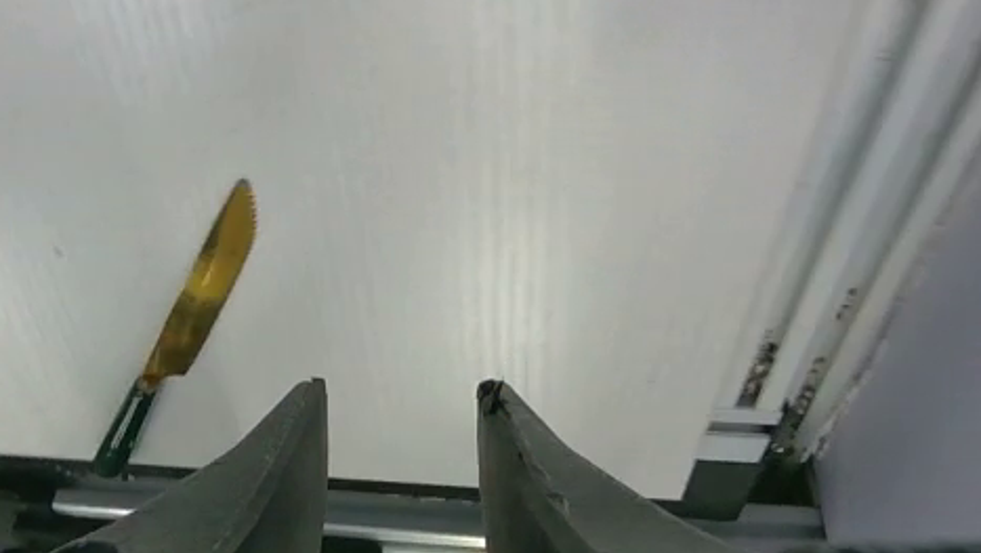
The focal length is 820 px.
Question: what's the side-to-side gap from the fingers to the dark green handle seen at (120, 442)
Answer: left: 0.125 m

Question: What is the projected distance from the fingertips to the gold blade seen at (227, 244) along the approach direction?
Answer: approximately 0.103 m

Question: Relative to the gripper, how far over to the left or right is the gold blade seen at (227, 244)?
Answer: left: 0.058 m

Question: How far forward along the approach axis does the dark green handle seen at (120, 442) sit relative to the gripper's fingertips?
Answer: approximately 0.096 m

